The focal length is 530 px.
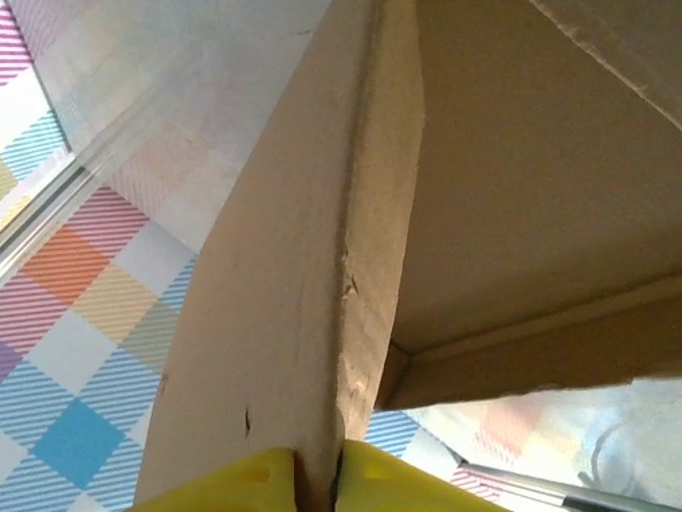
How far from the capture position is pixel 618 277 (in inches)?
9.83

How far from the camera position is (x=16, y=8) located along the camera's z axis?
1.383 feet

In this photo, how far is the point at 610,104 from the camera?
187 millimetres

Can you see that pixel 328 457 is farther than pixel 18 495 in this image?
No

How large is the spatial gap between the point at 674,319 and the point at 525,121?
0.108m

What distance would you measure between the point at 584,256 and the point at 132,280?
0.651 metres

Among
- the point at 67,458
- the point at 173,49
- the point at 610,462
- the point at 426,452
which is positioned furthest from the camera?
the point at 426,452

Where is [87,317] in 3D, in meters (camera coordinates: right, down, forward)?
(-0.358, 0.087, 0.718)

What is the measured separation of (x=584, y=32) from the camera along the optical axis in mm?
139

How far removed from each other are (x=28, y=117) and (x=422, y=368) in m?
0.505

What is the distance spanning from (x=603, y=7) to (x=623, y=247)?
126 mm

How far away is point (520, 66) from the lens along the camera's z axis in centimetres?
19.2

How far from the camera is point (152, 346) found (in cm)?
73.5

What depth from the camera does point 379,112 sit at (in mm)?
111

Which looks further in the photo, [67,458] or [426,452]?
[426,452]

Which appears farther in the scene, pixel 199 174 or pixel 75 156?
pixel 75 156

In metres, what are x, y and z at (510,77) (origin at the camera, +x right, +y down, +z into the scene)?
(0.061, -0.065, 0.197)

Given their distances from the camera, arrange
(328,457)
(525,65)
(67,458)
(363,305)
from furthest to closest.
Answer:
(67,458) → (525,65) → (363,305) → (328,457)

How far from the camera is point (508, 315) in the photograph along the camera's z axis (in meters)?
0.319

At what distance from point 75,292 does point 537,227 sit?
66.7 centimetres

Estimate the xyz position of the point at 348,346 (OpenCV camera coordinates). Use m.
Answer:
(0.001, 0.016, 0.095)

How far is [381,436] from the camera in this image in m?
0.804

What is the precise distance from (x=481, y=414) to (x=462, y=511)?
0.529 meters
